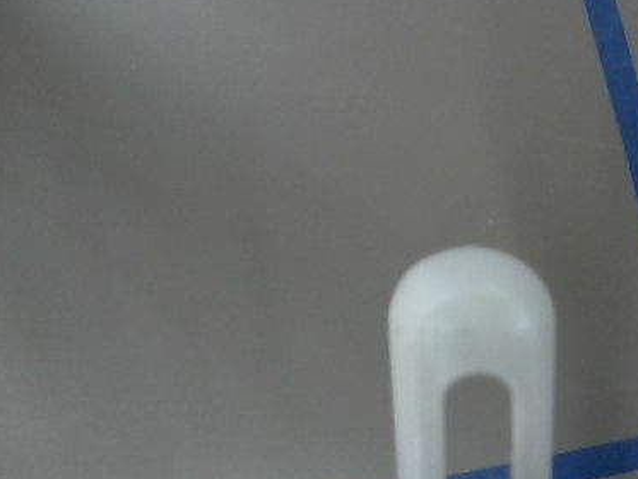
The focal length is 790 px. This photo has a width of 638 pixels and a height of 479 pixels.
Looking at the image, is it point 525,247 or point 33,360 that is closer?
point 525,247

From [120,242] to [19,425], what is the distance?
69 mm

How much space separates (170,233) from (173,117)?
0.039m

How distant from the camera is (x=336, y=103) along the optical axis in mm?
262

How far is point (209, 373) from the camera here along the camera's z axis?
0.861ft

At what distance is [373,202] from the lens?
25.7cm

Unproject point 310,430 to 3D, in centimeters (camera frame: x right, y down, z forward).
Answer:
(-0.3, 6.1, 25.4)

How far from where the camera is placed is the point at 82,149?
0.910 ft

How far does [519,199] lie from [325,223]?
2.47 inches

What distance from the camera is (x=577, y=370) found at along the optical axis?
0.240m

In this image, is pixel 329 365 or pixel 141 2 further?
pixel 141 2

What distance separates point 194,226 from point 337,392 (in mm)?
72

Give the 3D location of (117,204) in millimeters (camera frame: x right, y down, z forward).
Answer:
(-67, -12, 273)

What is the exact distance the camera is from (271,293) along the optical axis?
0.261 metres

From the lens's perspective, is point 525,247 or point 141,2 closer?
point 525,247

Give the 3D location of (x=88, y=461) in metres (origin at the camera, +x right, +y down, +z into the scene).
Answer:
(-0.075, 0.072, 0.268)

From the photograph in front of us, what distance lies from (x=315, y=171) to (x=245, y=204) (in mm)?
25

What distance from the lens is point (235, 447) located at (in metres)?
0.259

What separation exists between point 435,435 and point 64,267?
0.181 metres

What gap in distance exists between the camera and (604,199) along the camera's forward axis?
0.243m

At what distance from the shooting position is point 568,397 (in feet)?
0.787
